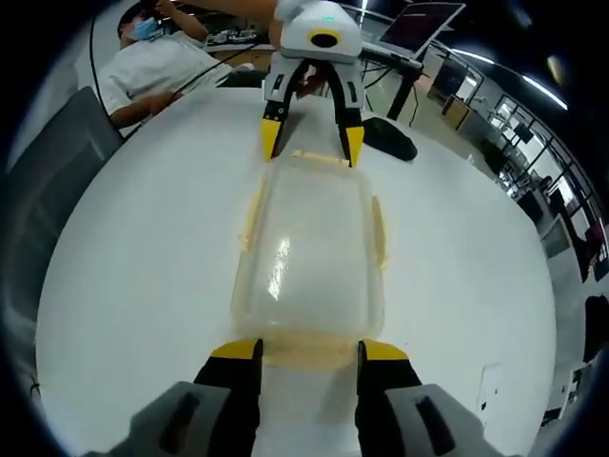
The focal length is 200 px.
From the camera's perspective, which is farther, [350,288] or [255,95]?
[255,95]

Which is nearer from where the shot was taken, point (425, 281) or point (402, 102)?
point (425, 281)

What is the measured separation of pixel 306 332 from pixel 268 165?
17.1 centimetres

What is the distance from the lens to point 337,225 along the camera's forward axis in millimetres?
160

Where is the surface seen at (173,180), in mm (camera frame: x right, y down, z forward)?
(-144, -70, 177)

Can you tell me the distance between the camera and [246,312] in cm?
13.2

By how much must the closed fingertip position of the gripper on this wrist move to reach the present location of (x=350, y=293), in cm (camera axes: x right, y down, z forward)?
(2.1, -1.9, 1.1)

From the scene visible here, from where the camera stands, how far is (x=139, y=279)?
124mm

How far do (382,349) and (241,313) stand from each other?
0.312 ft

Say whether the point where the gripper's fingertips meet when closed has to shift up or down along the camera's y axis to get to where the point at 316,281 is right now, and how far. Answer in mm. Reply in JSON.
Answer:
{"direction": "up", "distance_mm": 30}

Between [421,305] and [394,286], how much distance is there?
0.112 feet

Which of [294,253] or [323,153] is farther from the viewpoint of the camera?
[323,153]

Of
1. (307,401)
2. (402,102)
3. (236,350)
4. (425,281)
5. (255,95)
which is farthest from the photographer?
(402,102)

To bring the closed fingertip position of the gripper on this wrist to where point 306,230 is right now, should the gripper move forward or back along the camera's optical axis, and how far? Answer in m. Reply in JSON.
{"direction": "forward", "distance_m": 0.026}

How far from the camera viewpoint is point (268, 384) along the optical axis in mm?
110

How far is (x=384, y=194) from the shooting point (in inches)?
8.38

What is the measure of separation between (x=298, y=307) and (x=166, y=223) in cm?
14.0

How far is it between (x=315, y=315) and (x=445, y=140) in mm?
3450

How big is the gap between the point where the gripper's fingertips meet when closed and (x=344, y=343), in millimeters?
20

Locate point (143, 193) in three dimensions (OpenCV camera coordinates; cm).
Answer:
(-18.0, -5.6, 16.3)

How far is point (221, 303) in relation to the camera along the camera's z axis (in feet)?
0.433

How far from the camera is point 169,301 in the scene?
0.405ft

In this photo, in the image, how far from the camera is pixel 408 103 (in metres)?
2.690

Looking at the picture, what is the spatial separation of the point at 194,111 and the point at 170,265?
0.948 ft

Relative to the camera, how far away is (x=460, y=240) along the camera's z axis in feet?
0.674

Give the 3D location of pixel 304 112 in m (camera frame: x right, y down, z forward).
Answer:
(-0.003, -0.218, 0.282)

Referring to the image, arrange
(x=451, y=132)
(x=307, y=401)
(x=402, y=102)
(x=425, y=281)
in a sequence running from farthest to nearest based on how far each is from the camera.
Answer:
(x=451, y=132) > (x=402, y=102) > (x=425, y=281) > (x=307, y=401)
